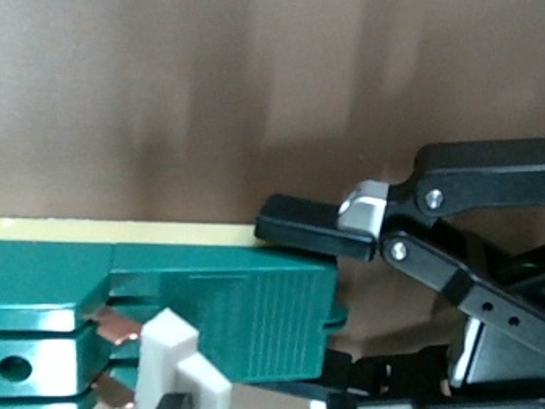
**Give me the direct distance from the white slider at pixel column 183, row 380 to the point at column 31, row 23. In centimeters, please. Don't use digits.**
eleven centimetres

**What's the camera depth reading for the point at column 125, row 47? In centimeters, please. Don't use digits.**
eighteen centimetres

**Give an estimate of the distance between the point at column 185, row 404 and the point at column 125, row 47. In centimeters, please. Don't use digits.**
ten centimetres

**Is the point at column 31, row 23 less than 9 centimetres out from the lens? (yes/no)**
no

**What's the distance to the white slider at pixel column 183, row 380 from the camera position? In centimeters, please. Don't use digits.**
fifteen centimetres

